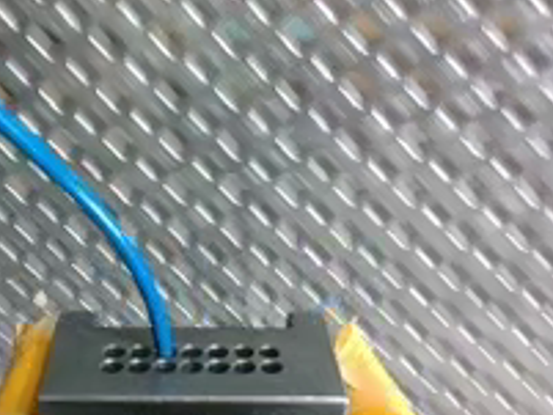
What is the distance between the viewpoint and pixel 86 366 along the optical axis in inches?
4.44

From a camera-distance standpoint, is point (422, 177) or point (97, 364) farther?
point (422, 177)

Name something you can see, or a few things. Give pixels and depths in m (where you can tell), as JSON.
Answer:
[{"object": "grey connector", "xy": [191, 386], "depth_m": 0.109}, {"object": "blue cable", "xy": [9, 133]}]

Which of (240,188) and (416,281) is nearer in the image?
(240,188)

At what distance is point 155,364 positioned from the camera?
114mm

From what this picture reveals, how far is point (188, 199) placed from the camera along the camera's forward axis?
0.992ft

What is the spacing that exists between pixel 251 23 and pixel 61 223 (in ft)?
0.361

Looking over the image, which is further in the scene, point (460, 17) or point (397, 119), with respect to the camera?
point (397, 119)

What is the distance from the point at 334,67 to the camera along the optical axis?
0.882 feet

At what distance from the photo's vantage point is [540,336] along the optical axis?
339mm

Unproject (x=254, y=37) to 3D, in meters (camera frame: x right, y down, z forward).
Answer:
(-0.007, -0.053, 0.263)

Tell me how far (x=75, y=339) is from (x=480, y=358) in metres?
0.257

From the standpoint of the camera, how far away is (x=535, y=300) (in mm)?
327

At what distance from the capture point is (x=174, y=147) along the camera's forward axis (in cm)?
28.9

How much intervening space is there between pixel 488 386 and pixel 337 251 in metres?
0.098

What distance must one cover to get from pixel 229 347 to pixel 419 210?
193 mm

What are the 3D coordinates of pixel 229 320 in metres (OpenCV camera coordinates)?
(-0.019, 0.047, 0.340)

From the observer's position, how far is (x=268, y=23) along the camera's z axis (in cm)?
26.0
